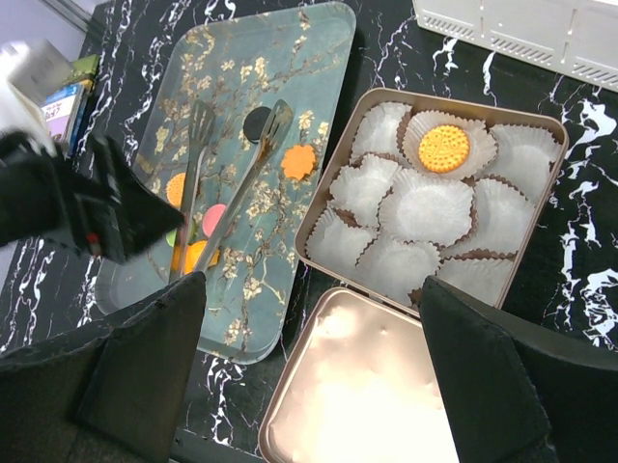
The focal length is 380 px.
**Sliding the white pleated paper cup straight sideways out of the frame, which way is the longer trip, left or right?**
left

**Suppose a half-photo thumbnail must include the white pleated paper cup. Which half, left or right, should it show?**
right

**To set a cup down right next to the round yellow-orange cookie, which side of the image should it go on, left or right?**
right

